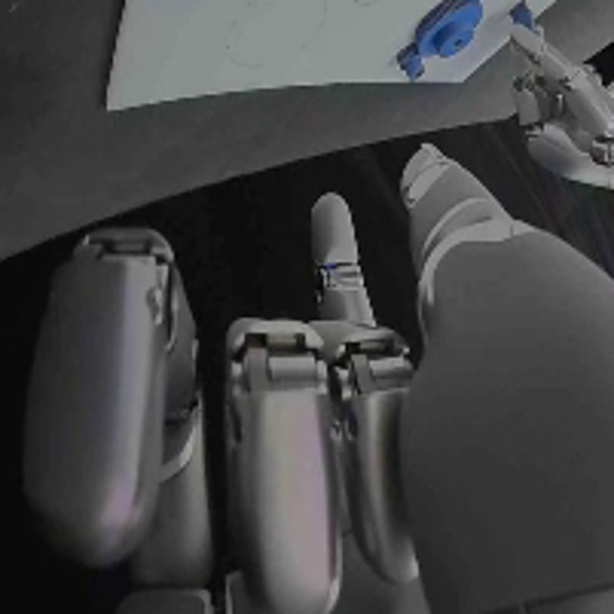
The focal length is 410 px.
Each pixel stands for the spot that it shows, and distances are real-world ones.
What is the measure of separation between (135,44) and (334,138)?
0.907 ft

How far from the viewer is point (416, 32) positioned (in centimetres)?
28.4

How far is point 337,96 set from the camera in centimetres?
34.5

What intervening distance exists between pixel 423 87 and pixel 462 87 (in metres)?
0.10

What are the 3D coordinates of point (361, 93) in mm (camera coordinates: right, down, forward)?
(45, -159, 360)

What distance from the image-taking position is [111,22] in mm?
170

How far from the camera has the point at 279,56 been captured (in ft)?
0.81

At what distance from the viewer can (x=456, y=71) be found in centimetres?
39.9

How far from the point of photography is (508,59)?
437 mm

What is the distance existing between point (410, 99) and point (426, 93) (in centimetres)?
2.2

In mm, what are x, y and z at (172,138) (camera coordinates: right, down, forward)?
(-98, -91, 281)

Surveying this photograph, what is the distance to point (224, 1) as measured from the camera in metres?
0.18

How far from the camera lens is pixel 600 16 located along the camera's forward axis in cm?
40.5

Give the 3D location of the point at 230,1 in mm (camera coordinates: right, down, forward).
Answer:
(-45, -119, 186)

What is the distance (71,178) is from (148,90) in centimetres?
8.0

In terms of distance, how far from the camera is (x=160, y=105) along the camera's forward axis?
0.796 ft
